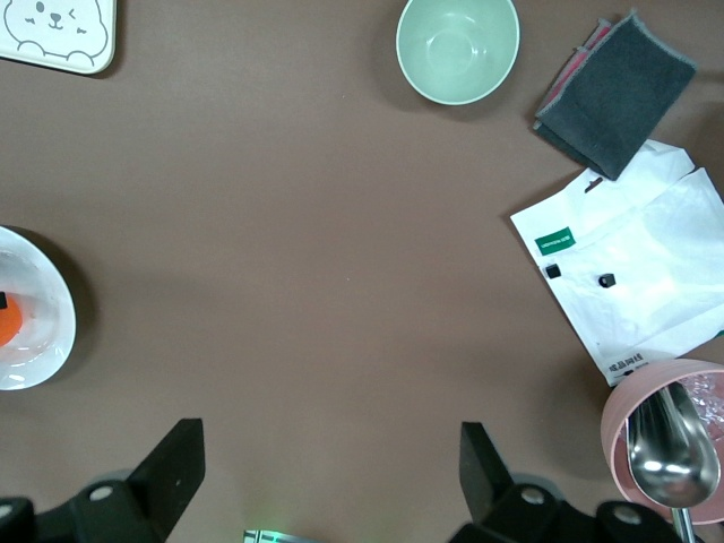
Your fingertips get to the pale green bowl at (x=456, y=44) if you move the hand 11 centimetres right, 27 centimetres up and 33 centimetres forward.
